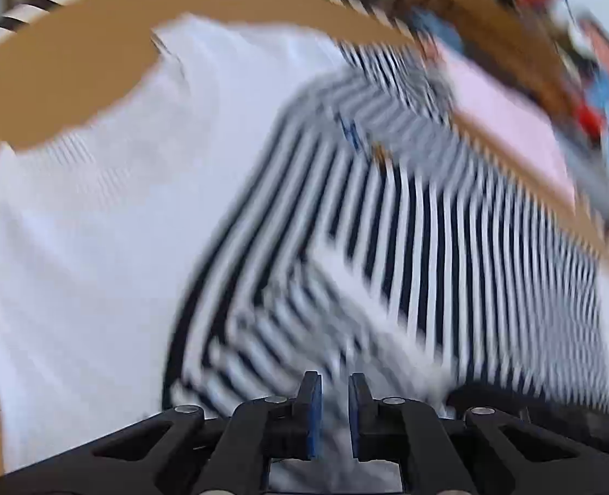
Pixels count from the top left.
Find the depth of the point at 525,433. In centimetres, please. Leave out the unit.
7.4
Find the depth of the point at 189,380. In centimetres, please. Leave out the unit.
17.5
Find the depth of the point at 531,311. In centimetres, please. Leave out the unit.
31.9
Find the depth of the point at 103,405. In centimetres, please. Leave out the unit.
15.1
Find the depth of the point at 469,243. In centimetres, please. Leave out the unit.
33.2
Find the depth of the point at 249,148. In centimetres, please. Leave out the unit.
27.8
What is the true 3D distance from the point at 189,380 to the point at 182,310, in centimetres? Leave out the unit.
3.6
